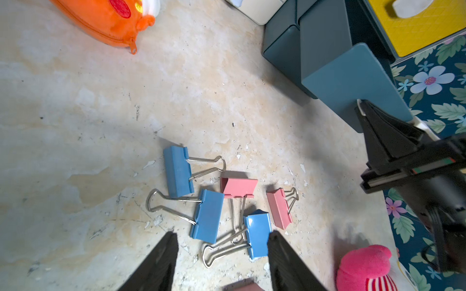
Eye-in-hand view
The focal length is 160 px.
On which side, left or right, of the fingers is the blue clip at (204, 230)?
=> left
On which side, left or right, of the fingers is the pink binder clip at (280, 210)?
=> right
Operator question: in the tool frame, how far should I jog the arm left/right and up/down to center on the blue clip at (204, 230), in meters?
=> 0.023 left and 0.071 down
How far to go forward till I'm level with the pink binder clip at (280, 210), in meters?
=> 0.113
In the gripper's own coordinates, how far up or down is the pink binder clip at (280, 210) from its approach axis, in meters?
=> 0.101 down
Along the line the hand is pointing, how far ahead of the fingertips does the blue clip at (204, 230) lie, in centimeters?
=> 5.9
